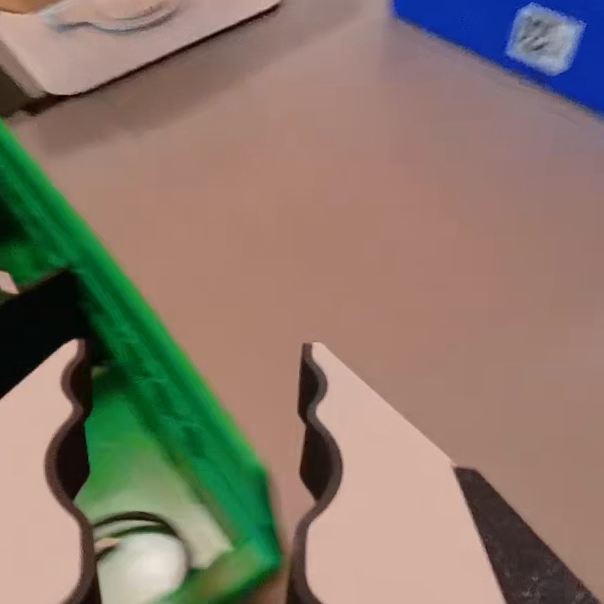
Query: Of the two, the spot at pixel (316, 221) and the spot at pixel (366, 345), which one is farther back?
Result: It's the spot at pixel (316, 221).
Query: Which is further into the scene, the spot at pixel (169, 40) or the spot at pixel (599, 455)?
Result: It would be the spot at pixel (169, 40).
Query: Along the viewing direction, how far away is the spot at pixel (517, 165) in cm?
Result: 40.6cm or so.
Query: what's the real distance the spot at pixel (366, 345) to the spot at pixel (457, 127)
In cm, please.
Result: Somewhere around 19.0cm.
Query: Give me the range from the camera to the spot at pixel (457, 127). In cm, please.
Result: Around 43.0cm.
Query: Estimate depth: the spot at pixel (10, 118). In cm, please.
Result: Depth: 43.7cm.
